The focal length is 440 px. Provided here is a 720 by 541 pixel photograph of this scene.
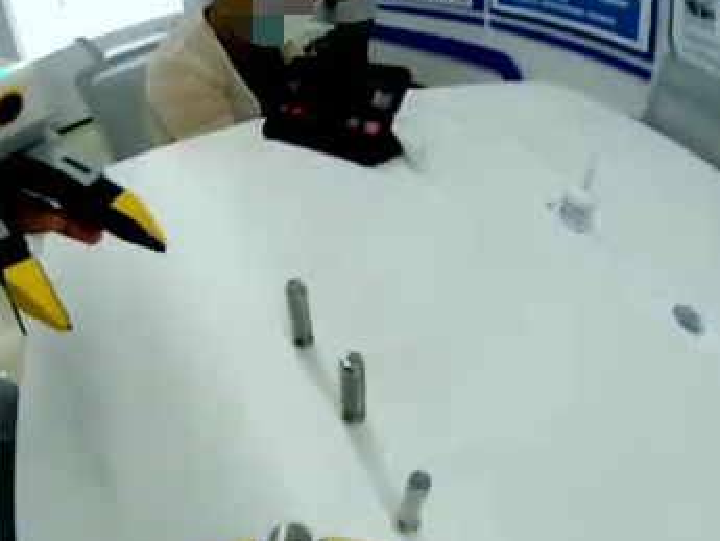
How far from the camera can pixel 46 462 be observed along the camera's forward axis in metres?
0.23

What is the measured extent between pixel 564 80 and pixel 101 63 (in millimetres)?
2274

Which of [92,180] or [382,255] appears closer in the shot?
[92,180]

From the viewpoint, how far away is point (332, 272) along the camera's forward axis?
395mm

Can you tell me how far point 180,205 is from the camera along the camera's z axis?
51.2 cm

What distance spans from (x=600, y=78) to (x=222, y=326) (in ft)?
7.81

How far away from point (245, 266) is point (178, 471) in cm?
21.2

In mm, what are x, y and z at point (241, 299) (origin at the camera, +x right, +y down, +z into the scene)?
(-102, 24, 368)

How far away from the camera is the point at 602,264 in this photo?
407 mm

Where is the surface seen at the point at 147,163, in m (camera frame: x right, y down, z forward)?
(-0.336, -0.184, 0.639)

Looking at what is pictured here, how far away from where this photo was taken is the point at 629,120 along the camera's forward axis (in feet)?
2.77

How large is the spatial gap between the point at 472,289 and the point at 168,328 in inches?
10.37

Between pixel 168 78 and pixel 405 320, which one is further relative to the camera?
pixel 168 78

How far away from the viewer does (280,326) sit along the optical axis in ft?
1.12

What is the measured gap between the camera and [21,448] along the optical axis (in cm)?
24.0

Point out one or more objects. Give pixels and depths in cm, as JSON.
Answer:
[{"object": "white counter", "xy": [620, 510], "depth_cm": 21.2}, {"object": "person", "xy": [220, 59], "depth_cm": 77.0}]

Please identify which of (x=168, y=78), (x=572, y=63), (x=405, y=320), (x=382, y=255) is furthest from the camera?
(x=572, y=63)

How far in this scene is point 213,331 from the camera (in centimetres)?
33.8
